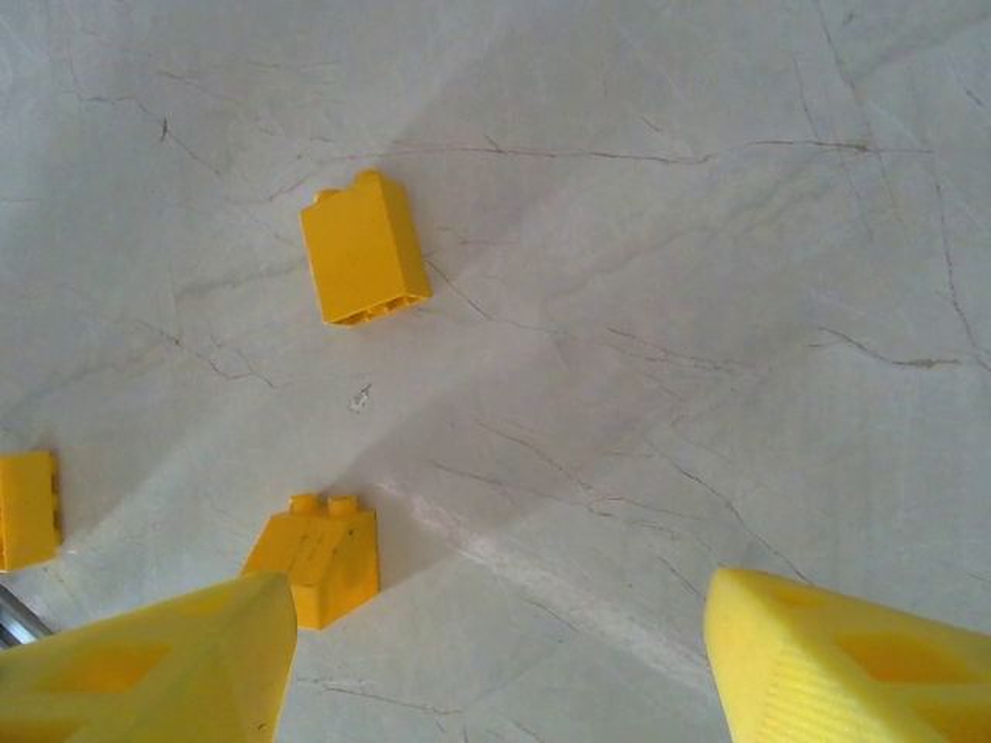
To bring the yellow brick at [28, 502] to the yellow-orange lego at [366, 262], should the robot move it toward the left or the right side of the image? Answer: right
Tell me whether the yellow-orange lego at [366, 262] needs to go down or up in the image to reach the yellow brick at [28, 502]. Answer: down
